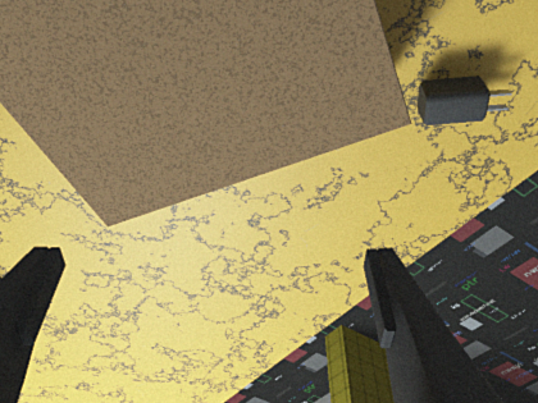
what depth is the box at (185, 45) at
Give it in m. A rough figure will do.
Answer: The box at (185, 45) appears at a camera distance of 0.32 m.
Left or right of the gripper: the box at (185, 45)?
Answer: Relative to my fingers, the box at (185, 45) is on my left.
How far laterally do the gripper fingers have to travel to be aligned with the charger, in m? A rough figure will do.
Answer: The lateral move that lines the hand up with the charger is 0.16 m to the right.
